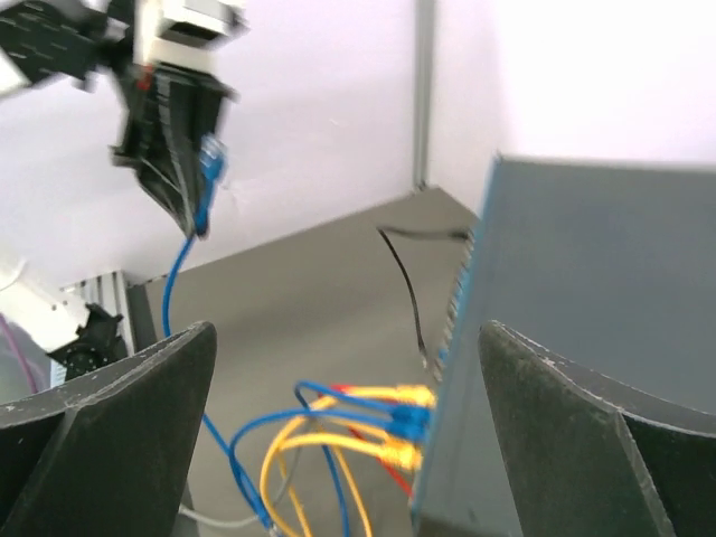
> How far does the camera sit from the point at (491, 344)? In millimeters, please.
The camera is separated from the point at (491, 344) by 136 millimeters.
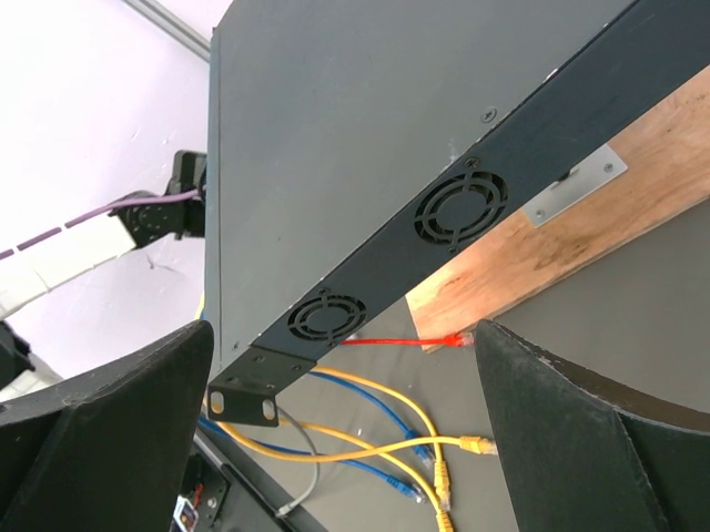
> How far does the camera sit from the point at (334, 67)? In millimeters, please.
The camera is separated from the point at (334, 67) by 239 millimeters.
